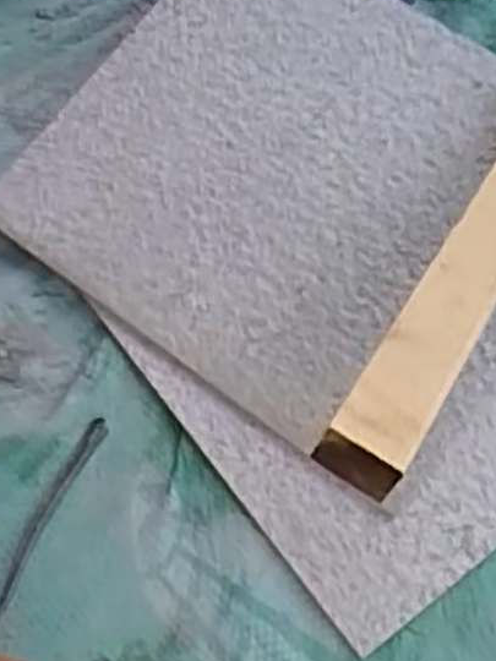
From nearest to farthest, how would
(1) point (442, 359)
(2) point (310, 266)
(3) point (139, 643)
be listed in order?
(1) point (442, 359) → (3) point (139, 643) → (2) point (310, 266)

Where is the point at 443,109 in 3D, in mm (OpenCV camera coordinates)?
(121, -137, 585)

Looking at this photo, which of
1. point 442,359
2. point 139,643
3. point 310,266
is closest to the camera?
point 442,359

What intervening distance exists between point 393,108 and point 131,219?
6.99 inches

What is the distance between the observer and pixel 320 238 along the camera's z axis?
557mm

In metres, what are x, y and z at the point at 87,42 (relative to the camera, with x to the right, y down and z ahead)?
(-0.119, -0.214, 0.676)

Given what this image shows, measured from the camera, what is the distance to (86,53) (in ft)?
2.193

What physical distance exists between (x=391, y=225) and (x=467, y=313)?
16.0 cm

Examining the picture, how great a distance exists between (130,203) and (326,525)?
22.5 centimetres

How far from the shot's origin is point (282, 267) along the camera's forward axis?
548 millimetres

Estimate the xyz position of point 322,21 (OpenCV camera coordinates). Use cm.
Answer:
(4.9, -20.3, 61.2)

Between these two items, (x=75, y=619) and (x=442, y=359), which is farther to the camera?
(x=75, y=619)

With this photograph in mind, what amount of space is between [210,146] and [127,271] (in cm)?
9.9

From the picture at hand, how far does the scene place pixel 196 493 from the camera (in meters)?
0.512

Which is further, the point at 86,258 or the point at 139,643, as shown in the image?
the point at 86,258

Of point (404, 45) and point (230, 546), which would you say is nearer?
point (230, 546)

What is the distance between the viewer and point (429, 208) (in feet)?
1.852

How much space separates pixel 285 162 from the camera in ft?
1.885

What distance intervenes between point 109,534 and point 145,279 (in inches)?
5.89

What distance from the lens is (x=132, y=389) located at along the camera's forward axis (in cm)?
53.8

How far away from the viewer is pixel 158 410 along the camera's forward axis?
533mm

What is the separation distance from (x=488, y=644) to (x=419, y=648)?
35 mm

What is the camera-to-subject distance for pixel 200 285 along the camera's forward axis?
0.546 m
